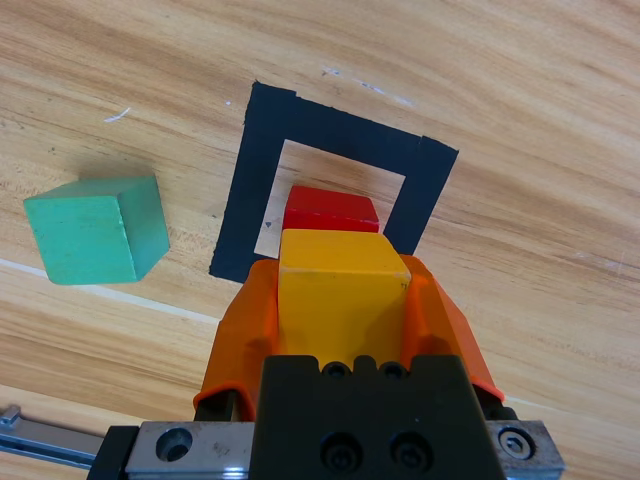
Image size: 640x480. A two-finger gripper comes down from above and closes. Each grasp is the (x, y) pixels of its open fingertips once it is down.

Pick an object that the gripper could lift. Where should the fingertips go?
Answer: [[47, 166], [185, 264]]

